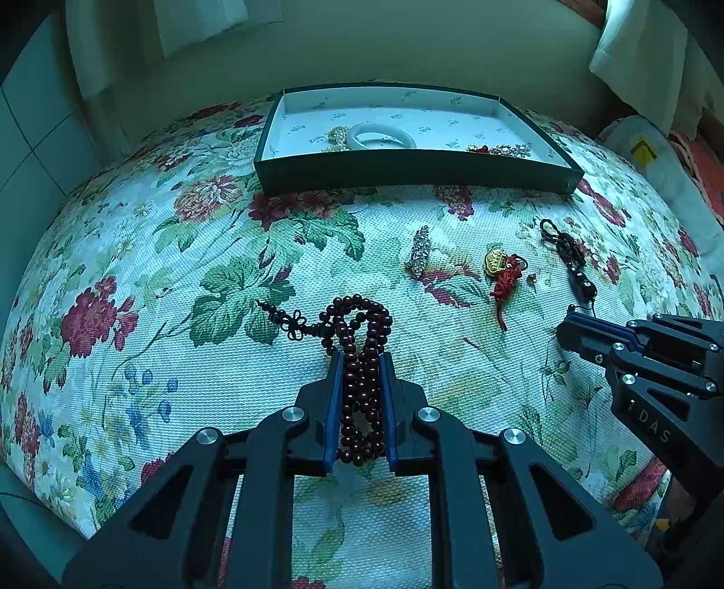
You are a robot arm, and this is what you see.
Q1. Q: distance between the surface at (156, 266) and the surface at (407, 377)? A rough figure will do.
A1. 0.20 m

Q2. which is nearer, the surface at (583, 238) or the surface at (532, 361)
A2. the surface at (532, 361)

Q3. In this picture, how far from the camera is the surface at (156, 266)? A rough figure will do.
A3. 0.18 m

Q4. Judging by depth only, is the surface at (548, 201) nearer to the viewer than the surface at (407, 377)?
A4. no

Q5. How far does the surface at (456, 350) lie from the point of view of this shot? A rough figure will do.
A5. 0.15 m

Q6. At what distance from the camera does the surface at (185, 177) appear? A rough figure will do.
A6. 0.24 m

